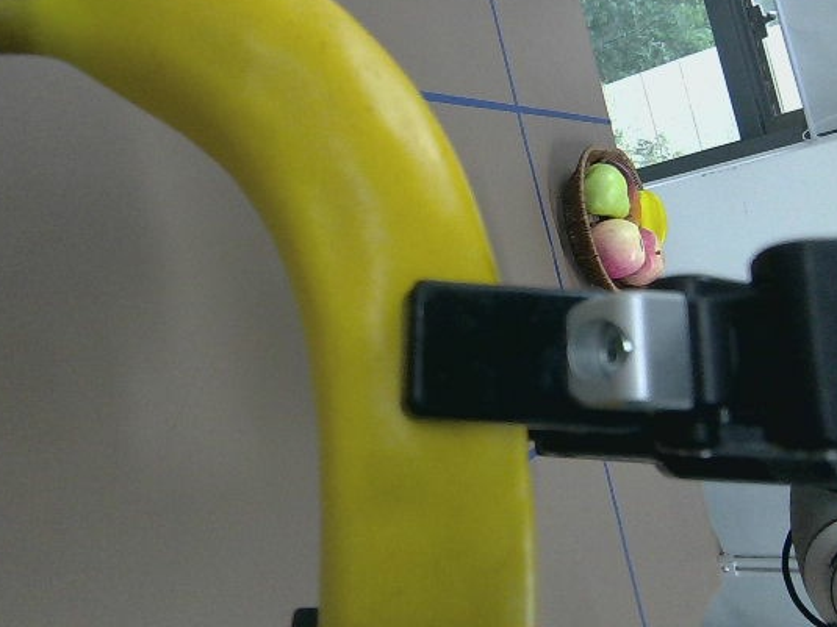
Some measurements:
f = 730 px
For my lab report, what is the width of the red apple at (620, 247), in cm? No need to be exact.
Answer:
6 centimeters
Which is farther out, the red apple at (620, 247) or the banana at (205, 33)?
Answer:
the red apple
